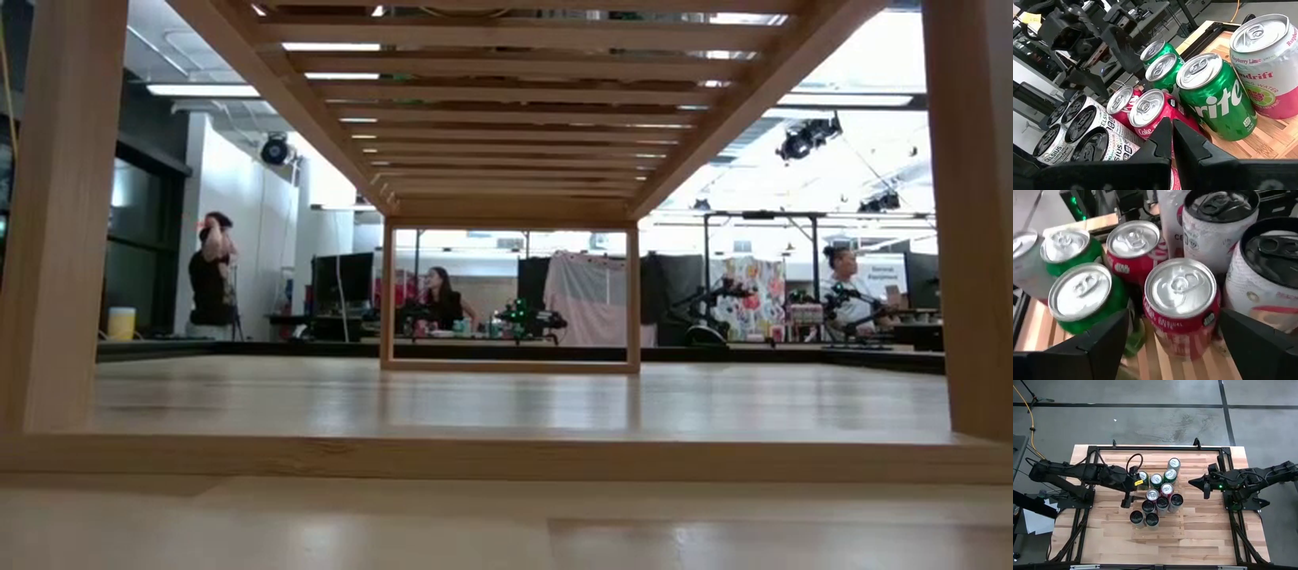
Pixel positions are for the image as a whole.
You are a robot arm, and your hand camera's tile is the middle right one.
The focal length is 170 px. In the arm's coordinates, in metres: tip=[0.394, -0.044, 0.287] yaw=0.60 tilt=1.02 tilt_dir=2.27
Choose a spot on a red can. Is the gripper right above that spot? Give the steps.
Red can: pixel (1181, 304)
Going straight down, the gripper lands at: (1176, 316)
Error right in the picture ≈ 0.004 m
Error up in the picture ≈ 0.007 m
Picture right, in the arm's axes = (cos(yaw), sin(yaw)) = (cos(0.60), sin(0.60)) = (0.825, 0.565)
Picture up, in the arm's axes = (-sin(yaw), cos(yaw)) = (-0.565, 0.825)
Move = error right · picture right + error up · picture up = 0.004 · (0.825, 0.565) + 0.007 · (-0.565, 0.825) = (-0.001, 0.008) m
Target = tip + move = (0.394, -0.044) + (-0.001, 0.008) = (0.393, -0.036) m
Distance to move = √((-0.001)² + 0.008²) = 0.008 m
Lined up (within 0.02 m)? 0.008 < 0.02, so yes
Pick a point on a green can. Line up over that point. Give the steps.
Green can: pixel (1083, 295)
Going straight down, the gripper lands at: (1176, 316)
Error right in the picture ≈ -0.073 m
Error up in the picture ≈ 0.026 m
Picture right, in the arm's axes = (cos(yaw), sin(yaw)) = (cos(0.60), sin(0.60)) = (0.825, 0.565)
Picture up, in the arm's axes = (-sin(yaw), cos(yaw)) = (-0.565, 0.825)
Move = error right · picture right + error up · picture up = -0.073 · (0.825, 0.565) + 0.026 · (-0.565, 0.825) = (-0.075, -0.020) m
Target = tip + move = (0.394, -0.044) + (-0.075, -0.020) = (0.319, -0.064) m
Distance to move = √((-0.075)² + (-0.020)²) = 0.078 m
Already lined up (within 0.02 m)? 0.078 ≥ 0.02, so no
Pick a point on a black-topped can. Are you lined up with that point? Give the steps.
Black-topped can: pixel (1286, 269)
Going straight down, the gripper lands at: (1176, 316)
Error right in the picture ≈ 0.058 m
Error up in the picture ≈ 0.007 m
Picture right, in the arm's axes = (cos(yaw), sin(yaw)) = (cos(0.60), sin(0.60)) = (0.825, 0.565)
Picture up, in the arm's axes = (-sin(yaw), cos(yaw)) = (-0.565, 0.825)
Move = error right · picture right + error up · picture up = 0.058 · (0.825, 0.565) + 0.007 · (-0.565, 0.825) = (0.044, 0.039) m
Target = tip + move = (0.394, -0.044) + (0.044, 0.039) = (0.438, -0.005) m
Distance to move = √(0.044² + 0.039²) = 0.059 m
Lined up (within 0.02 m)? 0.059 ≥ 0.02, so no
